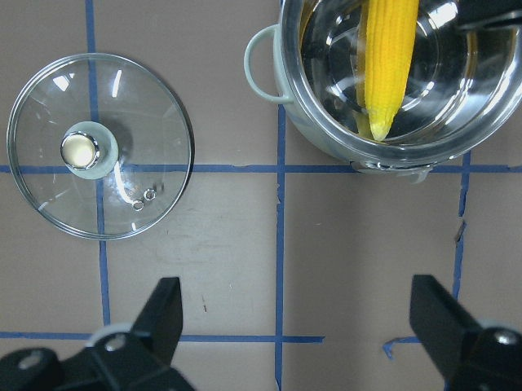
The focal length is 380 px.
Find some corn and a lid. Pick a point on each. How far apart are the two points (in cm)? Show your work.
Corn: pixel (392, 18), depth ≈ 38.0 cm
Lid: pixel (100, 133), depth ≈ 44.3 cm
Offset across the image ≈ 33.6 cm
Depth offset = 44.3 - 38.0 = 6.3 cm
Distance = √(offset across the image² + depth offset²) = √(33.6² + 6.3²) = 34.2 cm
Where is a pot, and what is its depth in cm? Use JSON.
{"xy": [465, 79], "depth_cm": 40.5}
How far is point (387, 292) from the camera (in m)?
0.502
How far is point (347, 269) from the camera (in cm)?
49.1
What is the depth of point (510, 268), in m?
0.499
